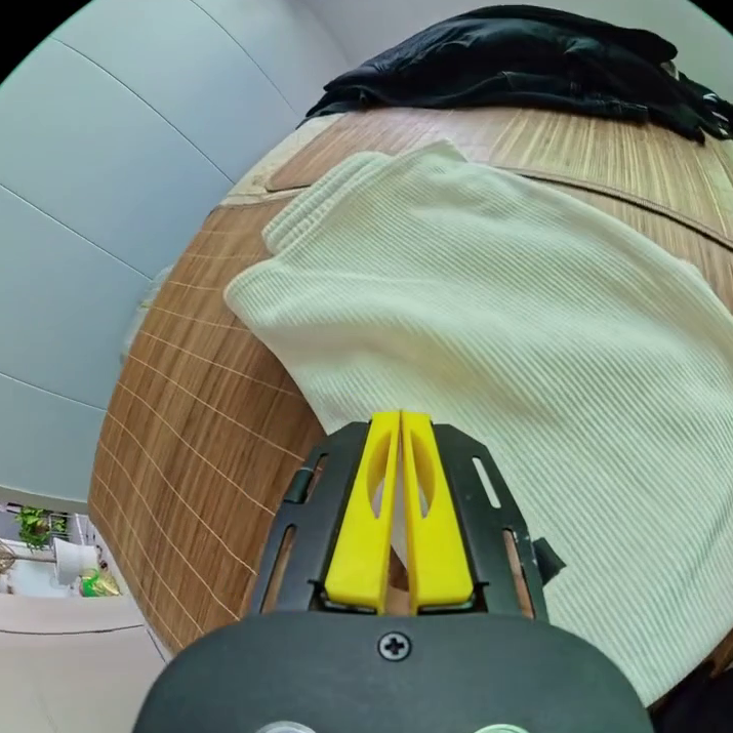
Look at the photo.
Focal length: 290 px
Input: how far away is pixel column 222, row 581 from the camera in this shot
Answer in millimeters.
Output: About 289 mm
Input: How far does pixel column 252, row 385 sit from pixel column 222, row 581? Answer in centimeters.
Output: About 27.3 cm
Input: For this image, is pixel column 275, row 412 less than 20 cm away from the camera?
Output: No
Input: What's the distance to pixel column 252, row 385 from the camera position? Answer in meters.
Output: About 0.390 m
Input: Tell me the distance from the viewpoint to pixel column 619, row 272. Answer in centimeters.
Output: About 18.3 cm
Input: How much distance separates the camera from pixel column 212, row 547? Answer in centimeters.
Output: About 31.7 cm
